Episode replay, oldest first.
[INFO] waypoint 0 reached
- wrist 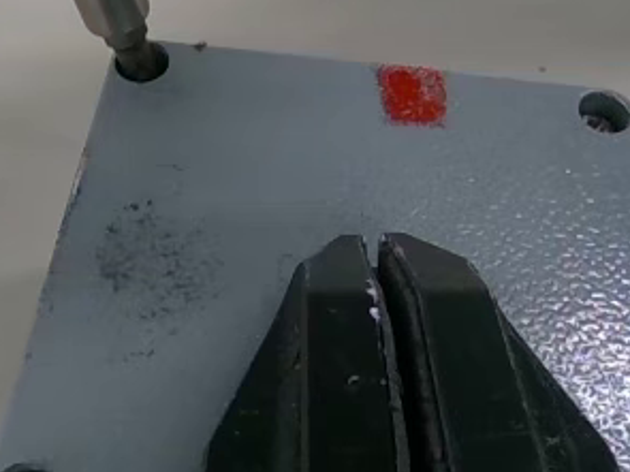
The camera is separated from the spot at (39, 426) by 3.4 in.
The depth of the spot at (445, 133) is 4.2 in.
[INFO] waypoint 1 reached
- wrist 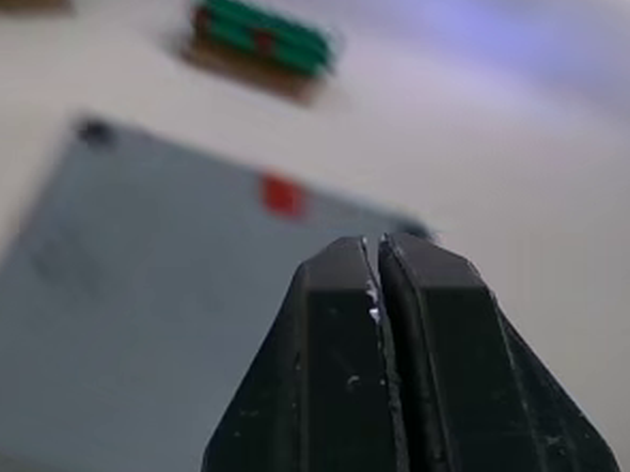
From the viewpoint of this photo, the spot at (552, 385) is 2.7 in away.
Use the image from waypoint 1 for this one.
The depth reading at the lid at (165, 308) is 5.2 in.
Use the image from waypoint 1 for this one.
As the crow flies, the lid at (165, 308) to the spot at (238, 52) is 5.2 in.
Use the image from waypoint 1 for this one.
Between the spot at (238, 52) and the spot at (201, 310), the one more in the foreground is the spot at (201, 310).
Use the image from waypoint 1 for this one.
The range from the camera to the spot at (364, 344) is 2.7 in.
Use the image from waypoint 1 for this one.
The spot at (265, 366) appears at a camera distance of 2.8 in.
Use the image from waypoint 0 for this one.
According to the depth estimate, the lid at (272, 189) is 4.0 in from the camera.
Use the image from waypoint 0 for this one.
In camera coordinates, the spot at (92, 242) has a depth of 3.8 in.
